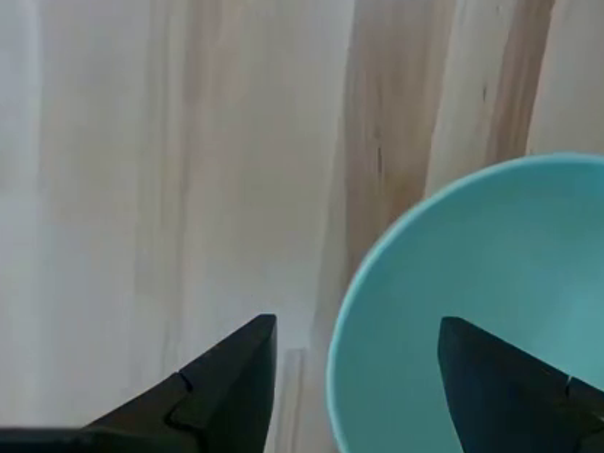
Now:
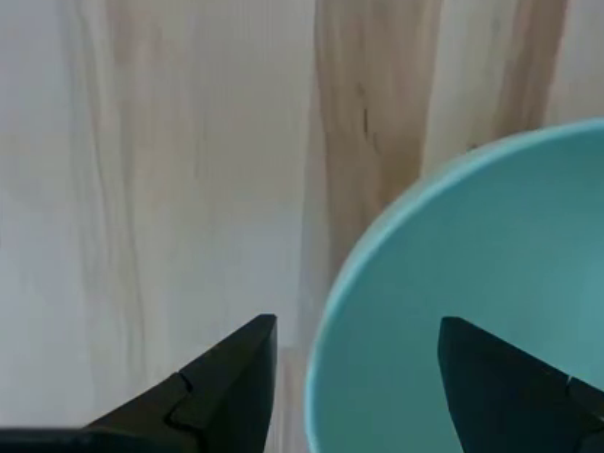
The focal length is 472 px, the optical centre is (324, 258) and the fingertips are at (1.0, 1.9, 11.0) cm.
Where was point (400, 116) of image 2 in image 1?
[407, 159]
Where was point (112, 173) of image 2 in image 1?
[171, 192]
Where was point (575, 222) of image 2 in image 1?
[548, 249]
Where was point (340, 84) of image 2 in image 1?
[361, 126]
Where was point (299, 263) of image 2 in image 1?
[318, 273]
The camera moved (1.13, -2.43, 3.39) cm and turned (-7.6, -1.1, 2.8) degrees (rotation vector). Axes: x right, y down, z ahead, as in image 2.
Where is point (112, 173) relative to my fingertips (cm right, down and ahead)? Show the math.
Match in image 1: (171, 192)
Lens distortion: small
Without the rotation = (171, 192) rotated by (7.6, 1.1, -2.8) degrees = (172, 135)
Shift in x = 172 − 112 = 60 px
Pixels from centre = 172 − 324 = -152 px
Depth = (focal length × move right − pixels from centre × move ahead) / shift = (472 × 1.13 − (-152) × 3.39) / 60 = (533.36 − (-515.28)) / 60 = 1048.64 / 60 = 17.5 cm
Right of the camera = (x − centre x) × depth / focal length = (112 − 324) × 17.5 / 472 = -7.9 cm
Down from the camera = (y − centre y) × depth / focal length = (173 − 258) × 17.5 / 472 = -3.2 cm
Offset = (right, down, depth) − fingertips = (-7.9, -3.2, 17.5) − (1.0, 1.9, 11.0) = (-8.9, -5.1, 6.5) cm
Would closing now pinch that exact spot? no
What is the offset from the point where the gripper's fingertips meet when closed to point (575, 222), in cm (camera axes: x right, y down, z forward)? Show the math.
Match in image 1: (548, 249)
Lens distortion: small
Without the rotation = (548, 249) rotated by (7.6, 1.1, -2.8) degrees = (560, 174)
Shift in y = 174 − 222 = -48 px
Pixels from centre = 174 − 258 = -84 px
Depth = (focal length × move down − pixels from centre × move ahead) / shift = (472 × (-2.43) − (-84) × 3.39) / (-48) = (-1146.96 − (-284.76)) / (-48) = -862.2 / (-48) = 18.0 cm
Right of the camera = (x − centre x) × depth / focal length = (575 − 324) × 18.0 / 472 = 9.6 cm
Down from the camera = (y − centre y) × depth / focal length = (222 − 258) × 18.0 / 472 = -1.4 cm
Offset = (right, down, depth) − fingertips = (9.6, -1.4, 18.0) − (1.0, 1.9, 11.0) = (8.6, -3.3, 7.0) cm
Would closing now pinch that exact spot? no
